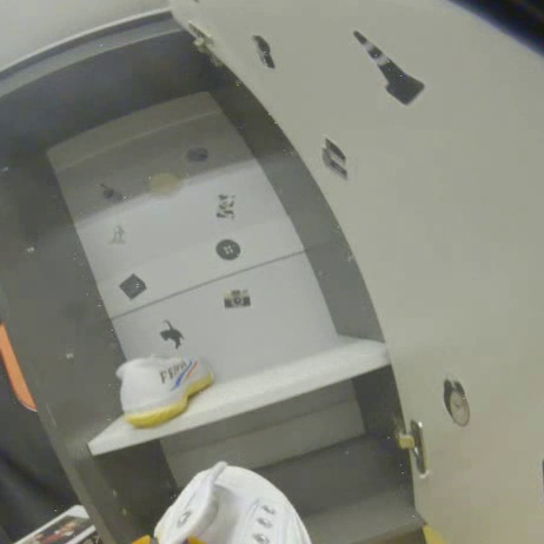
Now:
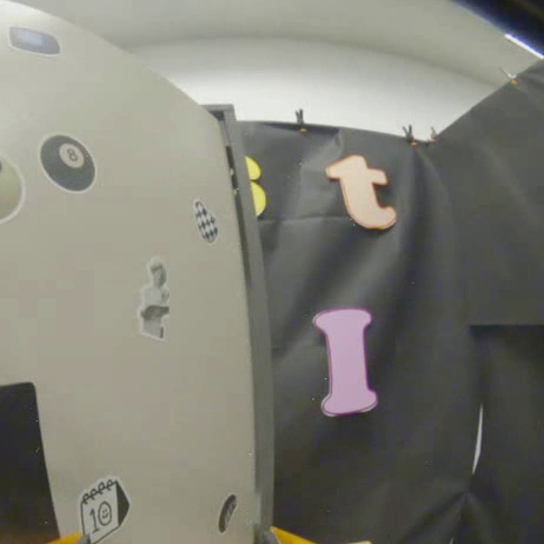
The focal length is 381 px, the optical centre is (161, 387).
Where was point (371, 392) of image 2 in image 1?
hidden
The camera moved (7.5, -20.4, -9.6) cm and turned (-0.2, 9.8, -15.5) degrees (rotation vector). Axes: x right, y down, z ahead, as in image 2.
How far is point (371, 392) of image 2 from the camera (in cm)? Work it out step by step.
Match in image 1: hidden, so can't triangulate
Depth ≈ 84.3 cm
